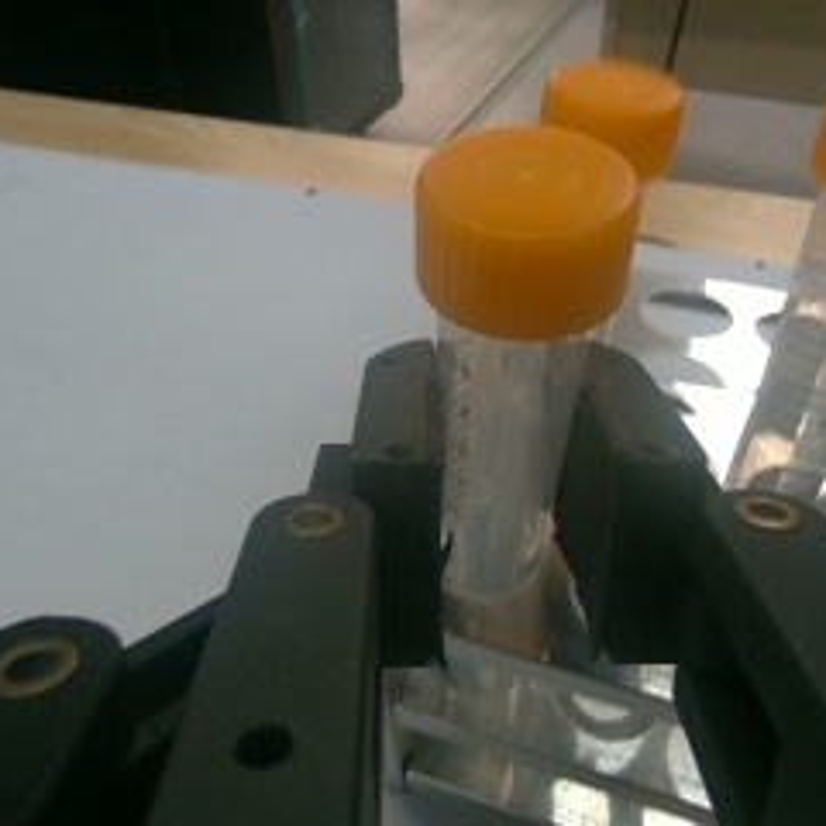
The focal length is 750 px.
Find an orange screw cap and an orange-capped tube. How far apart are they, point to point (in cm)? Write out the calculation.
Orange screw cap: pixel (614, 98), depth ≈ 10.7 cm
Orange-capped tube: pixel (528, 204), depth ≈ 5.8 cm
Offset in the image plane ≈ 3.4 cm
Depth offset = 10.7 − 5.8 = 4.9 cm
Straight-line distance = √(offset in the image plane² + depth offset²) = √(3.4² + 4.9²) = 6.0 cm
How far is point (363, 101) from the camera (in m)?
1.771
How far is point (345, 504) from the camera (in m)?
0.075
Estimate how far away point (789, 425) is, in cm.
12.1
